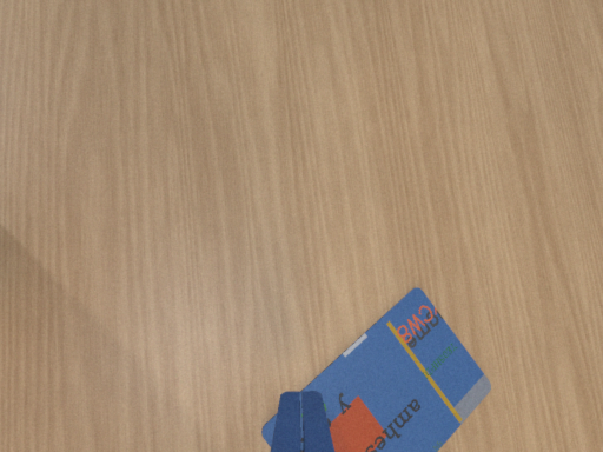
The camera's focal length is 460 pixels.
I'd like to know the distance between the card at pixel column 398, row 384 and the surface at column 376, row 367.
1.1 centimeters
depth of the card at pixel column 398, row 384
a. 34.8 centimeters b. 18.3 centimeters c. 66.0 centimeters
b.
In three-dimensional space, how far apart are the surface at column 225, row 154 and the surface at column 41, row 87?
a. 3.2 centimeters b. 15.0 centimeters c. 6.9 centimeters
c.
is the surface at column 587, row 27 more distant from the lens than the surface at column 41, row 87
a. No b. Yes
b.
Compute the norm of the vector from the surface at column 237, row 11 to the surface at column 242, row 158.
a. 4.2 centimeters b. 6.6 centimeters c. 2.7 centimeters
b.
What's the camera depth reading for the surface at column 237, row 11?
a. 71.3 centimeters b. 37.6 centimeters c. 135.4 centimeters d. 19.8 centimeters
d.
